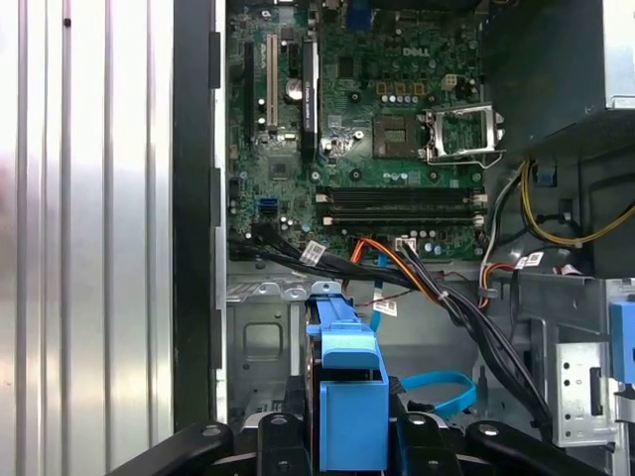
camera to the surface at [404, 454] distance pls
97 millimeters.
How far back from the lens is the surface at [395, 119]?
375 millimeters.
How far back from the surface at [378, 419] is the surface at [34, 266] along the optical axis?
246 millimeters.
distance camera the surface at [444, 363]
391 millimeters.
